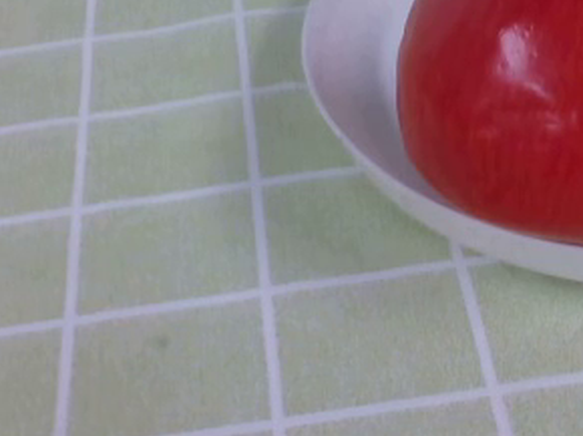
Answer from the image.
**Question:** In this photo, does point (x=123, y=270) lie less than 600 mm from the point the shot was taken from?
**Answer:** yes

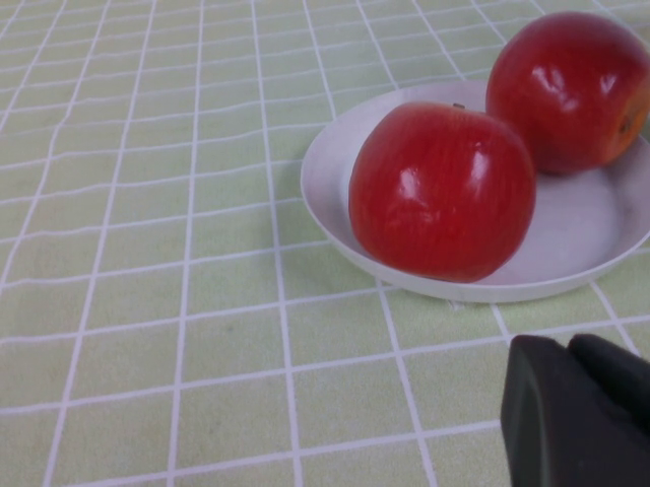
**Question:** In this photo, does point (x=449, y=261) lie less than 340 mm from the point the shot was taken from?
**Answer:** yes

